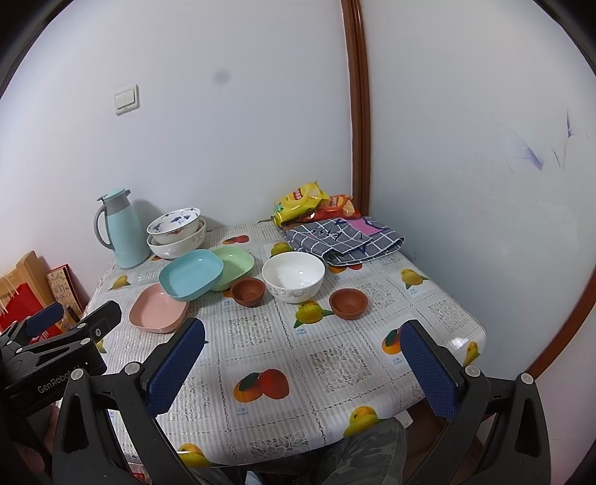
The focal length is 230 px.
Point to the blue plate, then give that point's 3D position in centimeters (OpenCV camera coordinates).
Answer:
(191, 274), at (-24.9, 4.5, 47.0)

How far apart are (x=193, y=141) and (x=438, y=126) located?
2.344ft

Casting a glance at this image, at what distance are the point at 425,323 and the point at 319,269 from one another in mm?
232

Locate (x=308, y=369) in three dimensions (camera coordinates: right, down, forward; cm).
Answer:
(0.9, 17.5, 32.0)

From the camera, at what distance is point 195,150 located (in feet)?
2.048

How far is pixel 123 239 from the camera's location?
20.89 inches

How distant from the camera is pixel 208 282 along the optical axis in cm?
41.3

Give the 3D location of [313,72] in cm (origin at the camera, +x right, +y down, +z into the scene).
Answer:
(3.7, -63.0, 61.2)

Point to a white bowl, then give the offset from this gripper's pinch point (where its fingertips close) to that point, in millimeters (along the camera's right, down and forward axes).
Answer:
(293, 276), offset (-20, 10, 358)

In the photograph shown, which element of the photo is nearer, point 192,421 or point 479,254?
point 192,421

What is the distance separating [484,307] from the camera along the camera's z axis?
1.432 feet

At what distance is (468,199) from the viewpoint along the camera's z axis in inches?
17.18

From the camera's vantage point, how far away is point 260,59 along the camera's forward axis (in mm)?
537

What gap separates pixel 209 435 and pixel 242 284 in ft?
1.004

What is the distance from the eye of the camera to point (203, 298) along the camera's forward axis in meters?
0.460

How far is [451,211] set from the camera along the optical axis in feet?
1.639

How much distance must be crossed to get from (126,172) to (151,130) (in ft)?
0.531

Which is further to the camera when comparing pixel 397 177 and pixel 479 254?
pixel 397 177
